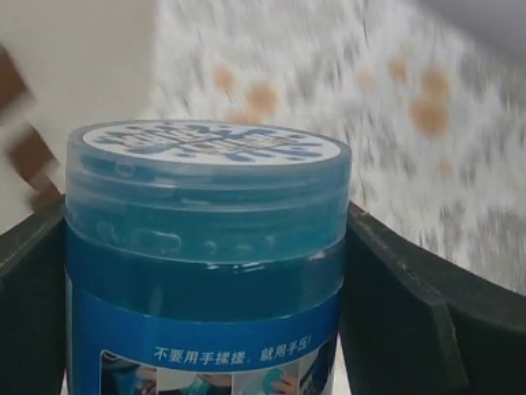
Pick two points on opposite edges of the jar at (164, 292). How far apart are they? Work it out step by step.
Physical size ~ 5.5 cm
Edges: (68, 292), (338, 292)
Size in pixels = 338 - 68 = 270 px
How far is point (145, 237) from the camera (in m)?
0.09
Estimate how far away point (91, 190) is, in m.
0.10
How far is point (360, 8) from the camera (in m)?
0.55
